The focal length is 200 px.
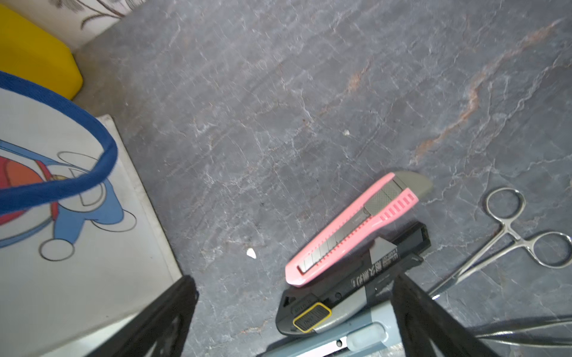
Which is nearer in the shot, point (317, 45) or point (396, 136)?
point (396, 136)

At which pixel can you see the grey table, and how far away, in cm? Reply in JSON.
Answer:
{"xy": [309, 92], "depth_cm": 24.6}

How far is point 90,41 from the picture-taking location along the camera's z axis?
417mm

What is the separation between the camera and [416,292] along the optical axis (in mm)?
79

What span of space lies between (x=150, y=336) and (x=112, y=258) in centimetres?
20.6

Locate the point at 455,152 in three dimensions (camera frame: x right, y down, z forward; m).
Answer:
(0.155, -0.018, 0.189)

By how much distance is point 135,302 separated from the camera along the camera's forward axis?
7.92 inches

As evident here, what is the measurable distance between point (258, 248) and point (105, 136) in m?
0.210

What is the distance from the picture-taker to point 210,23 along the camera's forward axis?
12.65 inches

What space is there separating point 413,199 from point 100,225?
13.13 inches

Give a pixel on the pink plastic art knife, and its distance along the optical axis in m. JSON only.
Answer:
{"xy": [352, 230], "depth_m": 0.198}

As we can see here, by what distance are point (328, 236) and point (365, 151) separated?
0.300 ft

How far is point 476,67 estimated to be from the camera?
0.198 m

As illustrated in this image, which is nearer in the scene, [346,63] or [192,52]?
[346,63]

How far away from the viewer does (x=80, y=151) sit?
0.780 feet

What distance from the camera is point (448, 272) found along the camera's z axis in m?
0.173

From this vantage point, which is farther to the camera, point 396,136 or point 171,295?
point 396,136

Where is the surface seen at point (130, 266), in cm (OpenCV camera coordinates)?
(-17.8, 9.6, 22.3)

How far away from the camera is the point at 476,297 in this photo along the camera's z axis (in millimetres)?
164
